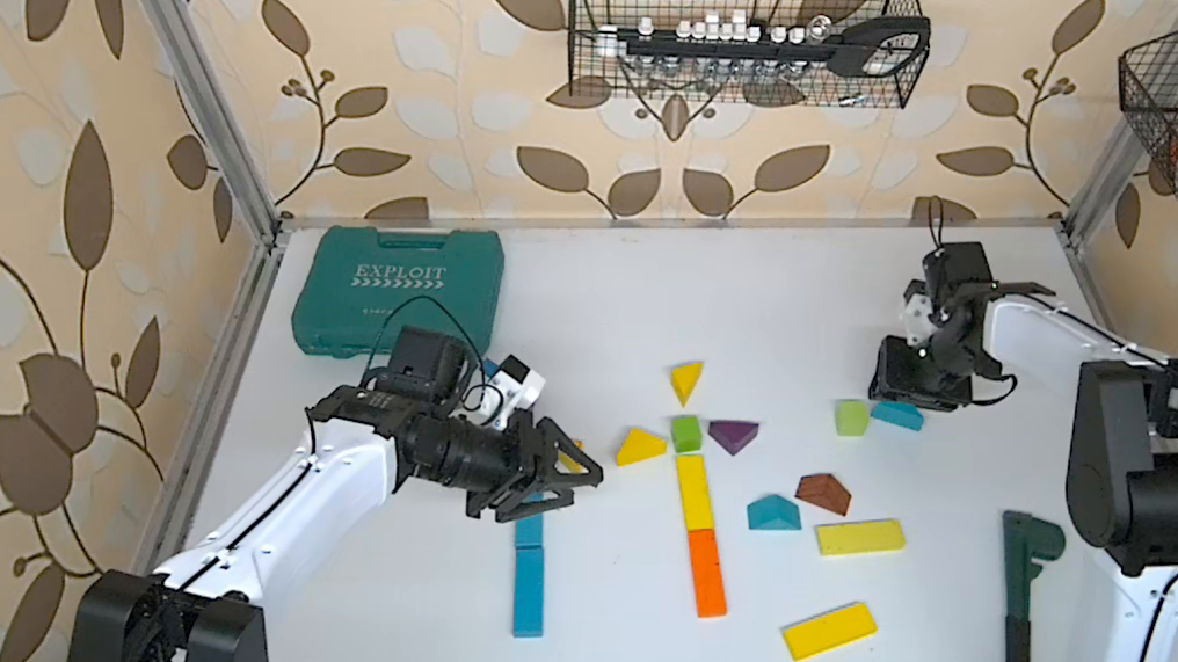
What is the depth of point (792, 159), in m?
1.182
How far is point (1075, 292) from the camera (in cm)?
115.9
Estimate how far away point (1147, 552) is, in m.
0.564
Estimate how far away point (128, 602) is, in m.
0.437
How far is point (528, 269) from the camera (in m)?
1.208
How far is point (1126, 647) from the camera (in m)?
0.599
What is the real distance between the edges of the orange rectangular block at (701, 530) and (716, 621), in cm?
9.5
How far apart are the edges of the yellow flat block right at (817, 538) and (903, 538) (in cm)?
9.3
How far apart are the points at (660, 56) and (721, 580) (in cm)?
55.4
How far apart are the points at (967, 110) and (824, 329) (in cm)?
34.5
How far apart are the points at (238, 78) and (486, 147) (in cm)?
32.3
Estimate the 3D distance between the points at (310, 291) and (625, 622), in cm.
58.0
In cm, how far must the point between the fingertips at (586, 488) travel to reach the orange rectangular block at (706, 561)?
18.5
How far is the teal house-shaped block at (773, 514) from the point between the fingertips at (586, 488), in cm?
24.0
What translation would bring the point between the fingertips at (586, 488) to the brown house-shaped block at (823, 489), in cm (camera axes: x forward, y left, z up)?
14.1, -25.9, -3.1
